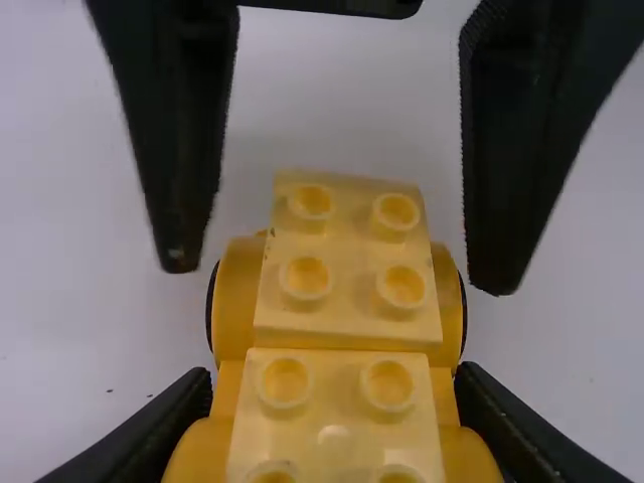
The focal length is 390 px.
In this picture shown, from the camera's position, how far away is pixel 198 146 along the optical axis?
0.259ft

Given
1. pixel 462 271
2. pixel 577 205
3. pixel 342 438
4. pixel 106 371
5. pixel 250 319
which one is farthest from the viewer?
pixel 577 205

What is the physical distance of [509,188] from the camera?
0.07 m

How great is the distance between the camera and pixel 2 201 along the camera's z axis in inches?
5.84

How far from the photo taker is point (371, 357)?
6.8 cm

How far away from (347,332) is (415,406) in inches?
0.63

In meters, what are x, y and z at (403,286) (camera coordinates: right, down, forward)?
(0.014, 0.008, 0.075)

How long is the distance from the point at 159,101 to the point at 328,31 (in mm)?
228

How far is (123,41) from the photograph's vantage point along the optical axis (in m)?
0.06

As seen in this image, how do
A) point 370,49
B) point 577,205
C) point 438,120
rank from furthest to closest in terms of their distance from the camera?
point 370,49 > point 438,120 > point 577,205

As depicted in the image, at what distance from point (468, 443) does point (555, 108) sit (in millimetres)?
57

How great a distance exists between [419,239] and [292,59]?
0.19 metres

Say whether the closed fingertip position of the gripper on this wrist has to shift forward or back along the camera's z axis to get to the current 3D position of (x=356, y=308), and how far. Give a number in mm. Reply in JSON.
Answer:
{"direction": "back", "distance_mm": 23}

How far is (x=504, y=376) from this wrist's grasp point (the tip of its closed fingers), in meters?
0.05

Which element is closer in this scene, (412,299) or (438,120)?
(412,299)

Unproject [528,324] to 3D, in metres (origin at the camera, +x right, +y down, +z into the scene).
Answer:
(0.061, 0.024, 0.120)

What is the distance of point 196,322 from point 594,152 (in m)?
0.18

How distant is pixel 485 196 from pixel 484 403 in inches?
1.60

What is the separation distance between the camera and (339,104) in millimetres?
200

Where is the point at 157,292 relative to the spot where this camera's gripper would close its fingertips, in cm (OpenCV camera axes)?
(-5.5, -2.0, 2.9)

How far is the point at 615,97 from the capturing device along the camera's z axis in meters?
0.21

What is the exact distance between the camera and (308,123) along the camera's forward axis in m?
0.19

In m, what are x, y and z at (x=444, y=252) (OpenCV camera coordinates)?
(0.027, 0.002, 0.094)

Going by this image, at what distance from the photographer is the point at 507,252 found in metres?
0.08

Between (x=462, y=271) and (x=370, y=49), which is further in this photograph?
(x=370, y=49)

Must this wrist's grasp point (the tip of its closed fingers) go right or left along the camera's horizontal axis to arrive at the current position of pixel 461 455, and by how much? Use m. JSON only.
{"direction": "right", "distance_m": 0.021}

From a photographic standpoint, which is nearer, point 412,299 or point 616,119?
point 412,299
